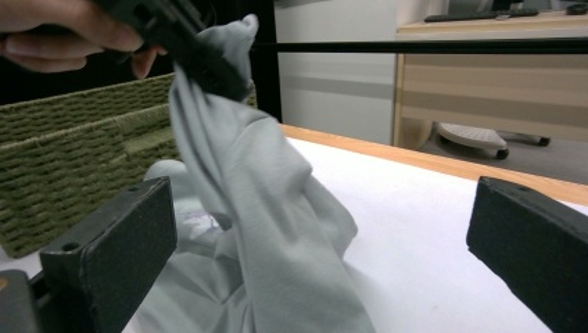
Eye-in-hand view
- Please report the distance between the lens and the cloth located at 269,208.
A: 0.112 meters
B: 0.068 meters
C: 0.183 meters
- C
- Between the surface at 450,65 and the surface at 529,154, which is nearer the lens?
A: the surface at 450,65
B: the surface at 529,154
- A
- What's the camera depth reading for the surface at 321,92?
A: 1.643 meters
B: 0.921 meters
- A
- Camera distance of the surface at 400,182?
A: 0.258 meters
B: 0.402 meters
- B
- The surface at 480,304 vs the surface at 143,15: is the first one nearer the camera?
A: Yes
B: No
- B
